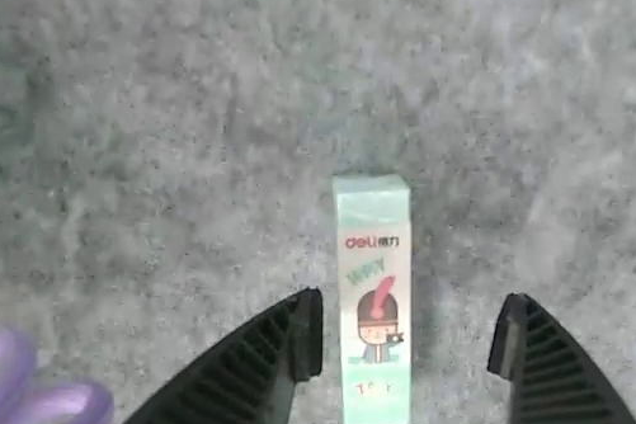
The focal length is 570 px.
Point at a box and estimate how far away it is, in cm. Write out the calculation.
Location: (371, 202)
Edge pixels: (339, 303), (410, 300)
Apparent size = sqrt((410 - 339)^2 + (303 - 300)^2) = 71 px
Physical size: about 1.6 cm
Distance = focal length * physical size / apparent size = 570 * 1.6 / 71 = 12.8 cm
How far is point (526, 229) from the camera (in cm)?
13.9
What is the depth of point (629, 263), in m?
0.141
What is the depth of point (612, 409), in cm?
9.4
